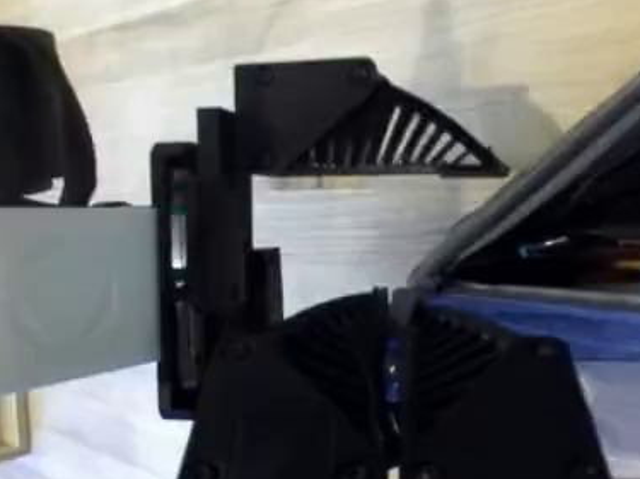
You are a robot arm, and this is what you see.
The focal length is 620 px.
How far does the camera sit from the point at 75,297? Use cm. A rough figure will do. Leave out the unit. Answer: 21
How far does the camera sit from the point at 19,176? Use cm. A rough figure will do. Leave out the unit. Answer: 23
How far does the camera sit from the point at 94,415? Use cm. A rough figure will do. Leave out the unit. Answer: 58
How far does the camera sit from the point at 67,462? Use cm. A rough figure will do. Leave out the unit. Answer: 61
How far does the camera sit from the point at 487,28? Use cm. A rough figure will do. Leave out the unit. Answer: 31
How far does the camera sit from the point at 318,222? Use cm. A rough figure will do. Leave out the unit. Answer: 39
